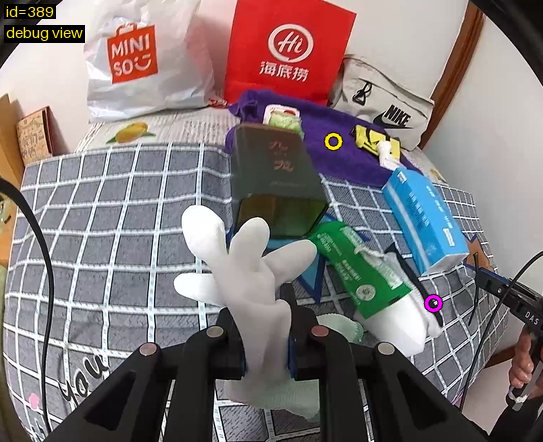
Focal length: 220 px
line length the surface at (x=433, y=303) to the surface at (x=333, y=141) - 32.0 cm.
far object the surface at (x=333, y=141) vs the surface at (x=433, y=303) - The surface at (x=333, y=141).
